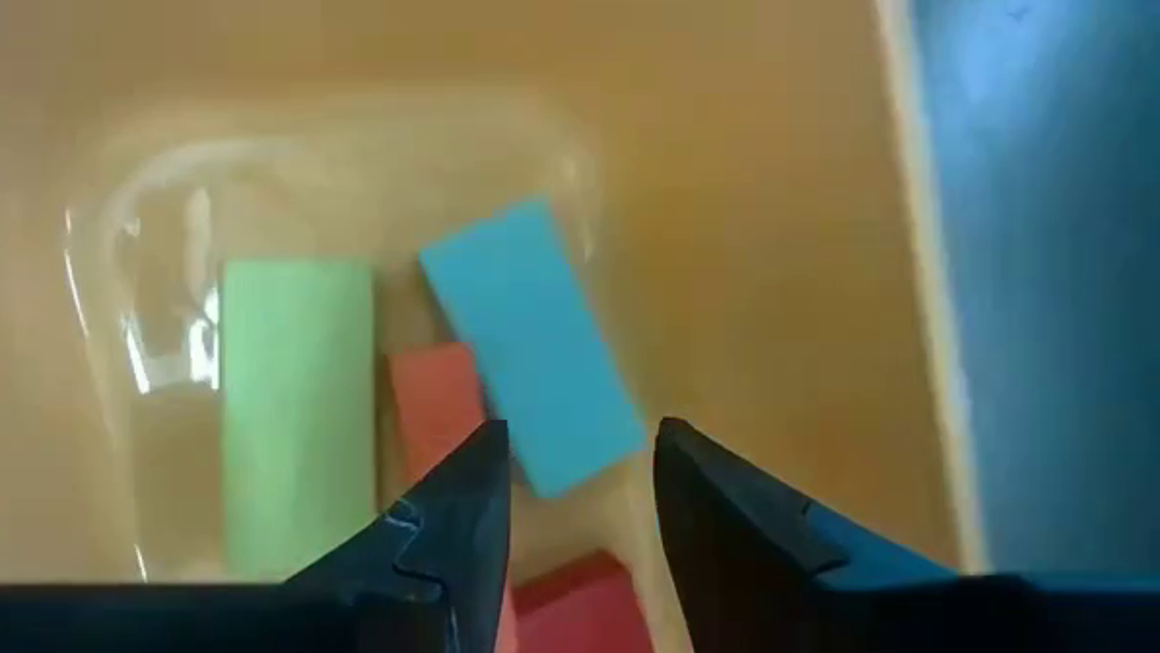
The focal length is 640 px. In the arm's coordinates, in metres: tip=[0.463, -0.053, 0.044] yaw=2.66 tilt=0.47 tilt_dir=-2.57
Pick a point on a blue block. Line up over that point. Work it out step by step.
Blue block: pixel (537, 370)
Spot straight below the gripper: (572, 449)
Error right in the picture ≈ -0.008 m
Error up in the picture ≈ 0.015 m
Picture right, in the arm's axes = (cos(yaw), sin(yaw)) = (cos(2.66), sin(2.66)) = (-0.886, 0.463)
Picture up, in the arm's axes = (-sin(yaw), cos(yaw)) = (-0.463, -0.886)
Move = error right × picture right + error up × picture up = -0.008 × (-0.886, 0.463) + 0.015 × (-0.463, -0.886) = (0.000, -0.017) m
Goal = tip + move = (0.463, -0.053) + (0.000, -0.017) = (0.463, -0.070) m
Length of the move = √(0.000² + (-0.017)²) = 0.017 m
Lined up before the move (within 0.02 m)? 0.017 < 0.02, so yes
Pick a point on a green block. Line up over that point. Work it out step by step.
Green block: pixel (298, 407)
Spot straight below the gripper: (572, 449)
Error right in the picture ≈ -0.052 m
Error up in the picture ≈ 0.008 m
Picture right, in the arm's axes = (cos(yaw), sin(yaw)) = (cos(2.66), sin(2.66)) = (-0.886, 0.463)
Picture up, in the arm's axes = (-sin(yaw), cos(yaw)) = (-0.463, -0.886)
Move = error right × picture right + error up × picture up = -0.052 × (-0.886, 0.463) + 0.008 × (-0.463, -0.886) = (0.042, -0.031) m
Goal = tip + move = (0.463, -0.053) + (0.042, -0.031) = (0.505, -0.084) m
Length of the move = √(0.042² + (-0.031)²) = 0.052 m
Lined up before the move (within 0.02 m)? 0.052 ≥ 0.02, so no
